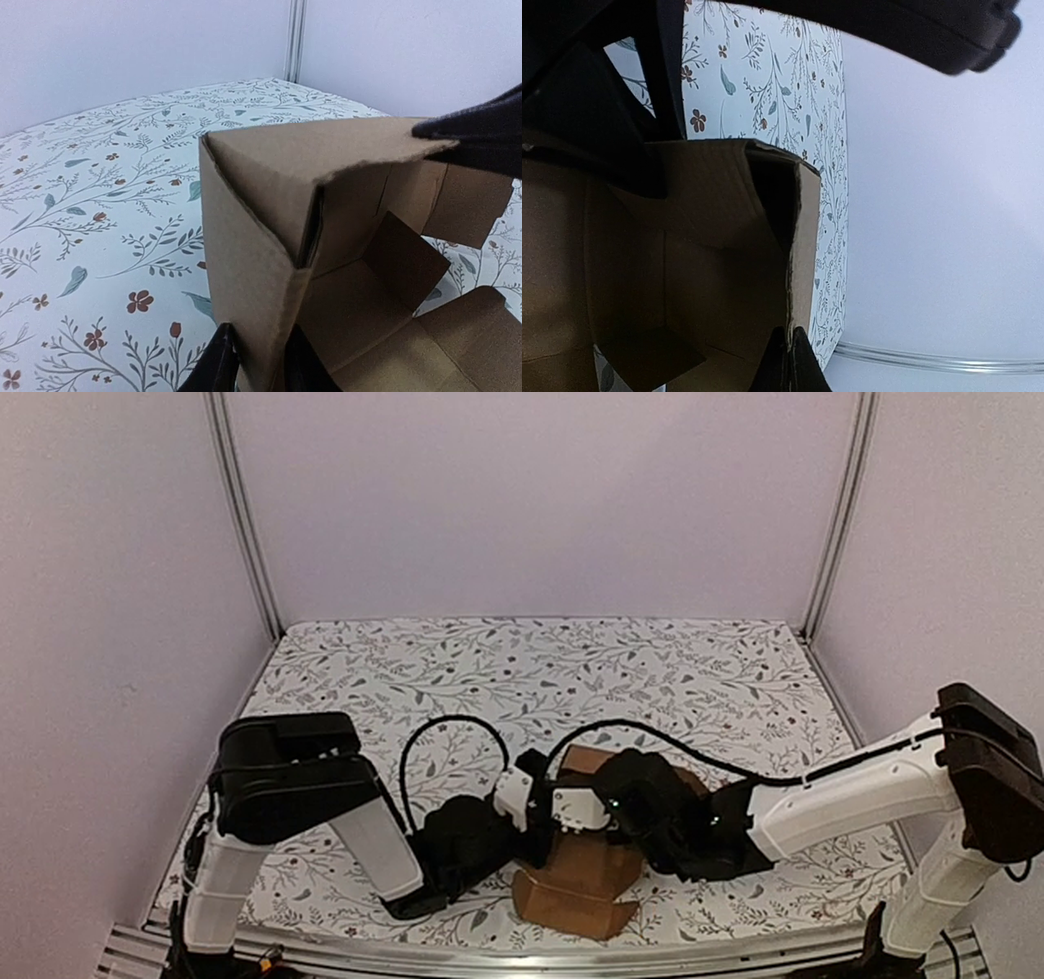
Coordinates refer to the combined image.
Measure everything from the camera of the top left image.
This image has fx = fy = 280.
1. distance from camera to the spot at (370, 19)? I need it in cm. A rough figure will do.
52
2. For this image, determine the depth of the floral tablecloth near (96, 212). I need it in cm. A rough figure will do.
21
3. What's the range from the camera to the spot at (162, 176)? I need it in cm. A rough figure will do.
26
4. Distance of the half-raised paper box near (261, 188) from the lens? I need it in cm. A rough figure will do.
6
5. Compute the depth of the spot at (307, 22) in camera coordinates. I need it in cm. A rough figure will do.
65
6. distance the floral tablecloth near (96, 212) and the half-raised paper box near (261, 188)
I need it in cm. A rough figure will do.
20
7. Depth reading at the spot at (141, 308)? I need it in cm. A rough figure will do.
14
